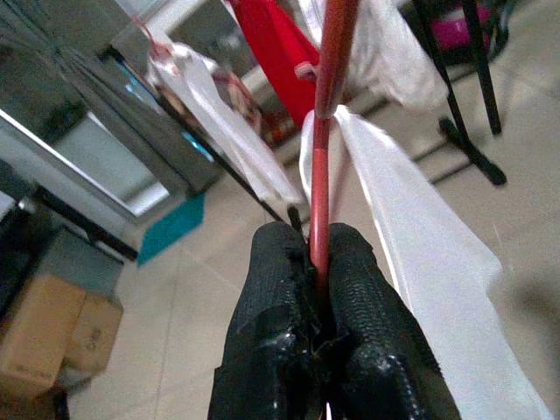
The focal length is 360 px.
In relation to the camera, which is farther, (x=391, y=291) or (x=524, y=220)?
(x=524, y=220)

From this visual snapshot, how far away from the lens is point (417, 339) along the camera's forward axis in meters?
0.061

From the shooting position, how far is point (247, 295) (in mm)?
68

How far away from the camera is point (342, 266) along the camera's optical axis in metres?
0.073

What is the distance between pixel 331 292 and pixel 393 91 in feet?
3.016

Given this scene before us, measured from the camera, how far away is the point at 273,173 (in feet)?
3.518

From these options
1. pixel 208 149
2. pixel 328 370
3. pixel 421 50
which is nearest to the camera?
pixel 328 370

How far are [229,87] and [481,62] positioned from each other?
0.717 metres

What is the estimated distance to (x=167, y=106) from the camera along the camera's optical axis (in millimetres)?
1020

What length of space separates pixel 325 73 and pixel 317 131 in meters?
0.015

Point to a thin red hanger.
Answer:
[326,132]

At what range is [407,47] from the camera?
807 mm

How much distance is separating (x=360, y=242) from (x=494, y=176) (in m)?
1.159

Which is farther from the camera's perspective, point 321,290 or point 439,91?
point 439,91

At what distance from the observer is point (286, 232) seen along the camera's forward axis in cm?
8.8

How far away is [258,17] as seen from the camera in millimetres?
830

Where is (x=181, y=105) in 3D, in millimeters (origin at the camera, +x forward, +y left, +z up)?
(1095, 291, 310)

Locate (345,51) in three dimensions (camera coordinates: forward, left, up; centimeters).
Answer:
(7.0, -1.4, 3.1)
